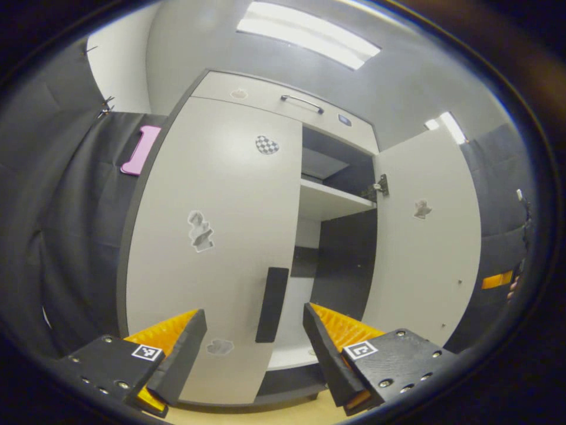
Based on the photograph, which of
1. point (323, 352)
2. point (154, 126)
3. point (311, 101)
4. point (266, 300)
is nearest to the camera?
point (323, 352)

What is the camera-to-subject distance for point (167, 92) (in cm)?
149.9

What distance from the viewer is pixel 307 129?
0.399 meters

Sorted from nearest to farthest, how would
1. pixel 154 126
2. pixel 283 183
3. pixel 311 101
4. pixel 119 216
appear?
pixel 283 183, pixel 311 101, pixel 119 216, pixel 154 126

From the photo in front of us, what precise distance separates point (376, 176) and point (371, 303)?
1.206 feet

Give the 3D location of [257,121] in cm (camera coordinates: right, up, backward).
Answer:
(-4.3, 20.6, -33.3)

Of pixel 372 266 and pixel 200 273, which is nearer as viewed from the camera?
pixel 200 273

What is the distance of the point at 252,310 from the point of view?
25.6cm

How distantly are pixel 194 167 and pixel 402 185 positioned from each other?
43.7 cm

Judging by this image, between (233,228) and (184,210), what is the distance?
0.080 meters

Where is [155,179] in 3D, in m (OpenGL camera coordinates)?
(-0.191, 0.060, -0.234)

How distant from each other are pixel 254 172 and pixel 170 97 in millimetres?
2368

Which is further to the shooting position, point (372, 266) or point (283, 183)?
point (372, 266)

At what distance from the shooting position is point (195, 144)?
0.891 feet

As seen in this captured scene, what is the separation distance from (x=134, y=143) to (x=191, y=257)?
2.683 feet

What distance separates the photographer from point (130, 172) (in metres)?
0.601

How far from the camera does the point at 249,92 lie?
13.62 inches

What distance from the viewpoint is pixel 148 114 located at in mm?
688

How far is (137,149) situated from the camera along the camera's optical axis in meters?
0.633

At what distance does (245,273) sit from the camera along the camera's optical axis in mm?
265

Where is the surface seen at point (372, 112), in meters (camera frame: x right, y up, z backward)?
(0.631, 0.742, -0.986)

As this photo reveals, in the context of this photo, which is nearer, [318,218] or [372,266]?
[372,266]

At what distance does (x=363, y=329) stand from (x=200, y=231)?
241mm
